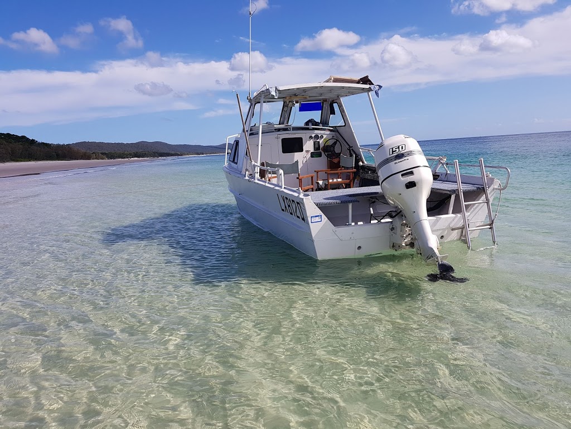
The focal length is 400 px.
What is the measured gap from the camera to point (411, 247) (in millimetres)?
6070

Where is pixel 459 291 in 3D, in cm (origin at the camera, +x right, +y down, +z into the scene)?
(234, 104, 538)

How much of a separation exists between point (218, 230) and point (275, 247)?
2496 millimetres

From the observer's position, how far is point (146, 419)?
312 cm

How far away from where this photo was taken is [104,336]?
4.52m

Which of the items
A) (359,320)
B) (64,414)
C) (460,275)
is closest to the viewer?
(64,414)

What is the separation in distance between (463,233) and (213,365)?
483 cm

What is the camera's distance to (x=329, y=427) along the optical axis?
2.96 m

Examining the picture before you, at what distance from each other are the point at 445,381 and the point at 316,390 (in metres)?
1.10

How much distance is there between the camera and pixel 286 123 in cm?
1062

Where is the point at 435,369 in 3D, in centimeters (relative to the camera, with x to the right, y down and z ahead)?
(135, 139, 360)

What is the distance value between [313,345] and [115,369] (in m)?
1.95

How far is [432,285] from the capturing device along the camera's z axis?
5629mm

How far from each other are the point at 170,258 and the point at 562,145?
58.8 m

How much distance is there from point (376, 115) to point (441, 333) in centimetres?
552

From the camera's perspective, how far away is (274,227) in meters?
8.32

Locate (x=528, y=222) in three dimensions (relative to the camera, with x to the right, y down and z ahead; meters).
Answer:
(5.76, 0.19, 9.45)

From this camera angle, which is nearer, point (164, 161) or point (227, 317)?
point (227, 317)

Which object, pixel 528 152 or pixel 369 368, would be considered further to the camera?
pixel 528 152

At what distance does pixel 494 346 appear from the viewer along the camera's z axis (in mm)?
3930

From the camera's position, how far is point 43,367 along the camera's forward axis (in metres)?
3.92

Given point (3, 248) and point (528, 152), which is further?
point (528, 152)

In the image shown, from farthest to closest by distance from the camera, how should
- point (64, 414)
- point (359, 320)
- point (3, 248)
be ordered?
point (3, 248)
point (359, 320)
point (64, 414)
